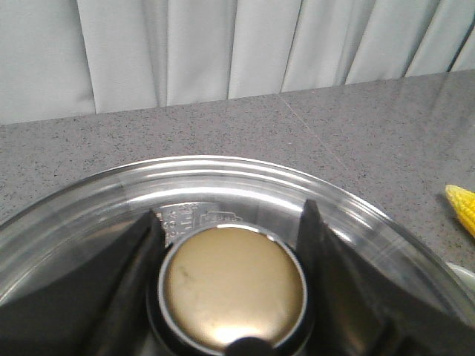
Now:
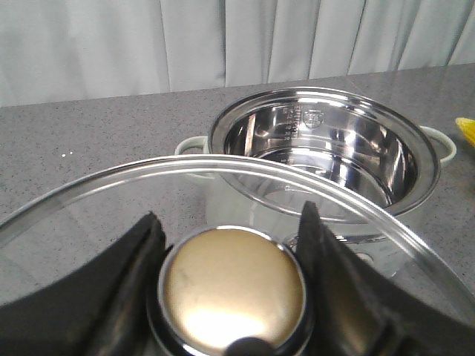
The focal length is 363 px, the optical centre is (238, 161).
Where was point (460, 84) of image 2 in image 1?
[425, 107]
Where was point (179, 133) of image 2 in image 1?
out of view
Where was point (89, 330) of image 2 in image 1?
on the gripper
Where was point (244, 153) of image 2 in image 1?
hidden
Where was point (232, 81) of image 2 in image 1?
[109, 105]
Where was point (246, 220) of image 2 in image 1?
out of view
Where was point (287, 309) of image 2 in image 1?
moved
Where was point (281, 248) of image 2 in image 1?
moved
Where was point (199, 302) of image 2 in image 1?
moved
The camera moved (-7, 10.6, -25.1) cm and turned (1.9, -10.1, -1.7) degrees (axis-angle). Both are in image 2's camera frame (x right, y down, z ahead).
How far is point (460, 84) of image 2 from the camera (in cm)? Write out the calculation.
Same point in image 1: (425, 107)
Lens distortion: small
Corrected for the turn = (425, 107) rotated by (-1.9, 10.1, 1.7) degrees = (516, 121)
Parallax in x = 516 - 460 = 56 px
Pixels from centre = 516 - 238 = 278 px
Depth = (focal length * move right - pixels from centre * move ahead) / parallax = (363 * (-7) - 278 * (-25.1)) / 56 = (-2541 - (-6977.8)) / 56 = 4436.8 / 56 = 79.2 cm
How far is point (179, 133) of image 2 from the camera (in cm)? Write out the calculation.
Same point in image 1: out of view, so can't triangulate
Depth ~ 63.8 cm
